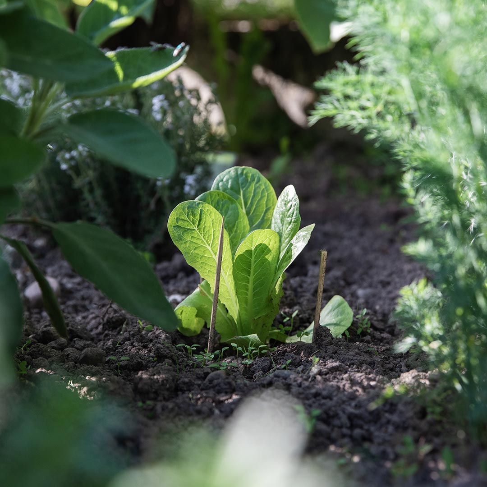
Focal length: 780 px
> What's the distance to the tiny green seedling at x=307, y=417 from the camera position, in m?
0.525 m
> Give your best guess for how wide the tiny green seedling at x=307, y=417 is. Use m.
0.016 m
> Width across the broad green leaf at x=115, y=271, please. Use m.
0.036 m
